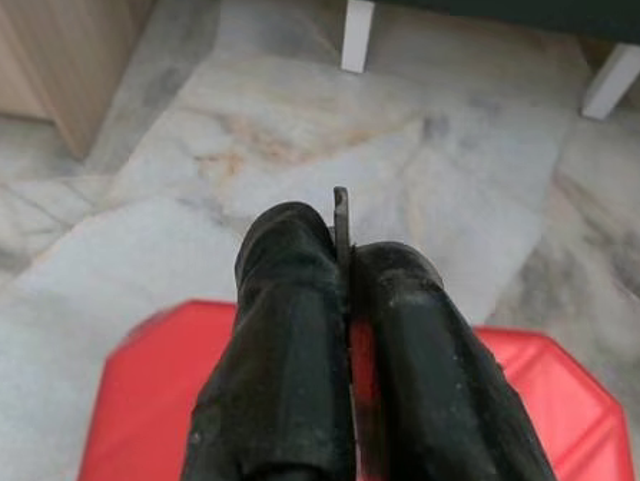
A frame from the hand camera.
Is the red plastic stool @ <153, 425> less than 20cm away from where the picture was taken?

no

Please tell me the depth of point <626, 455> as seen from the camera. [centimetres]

approximately 27.9cm

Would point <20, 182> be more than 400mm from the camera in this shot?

yes

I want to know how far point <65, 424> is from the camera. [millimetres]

approximately 692mm

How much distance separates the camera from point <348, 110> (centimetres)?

approximately 94.1cm

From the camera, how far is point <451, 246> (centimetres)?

approximately 83.4cm

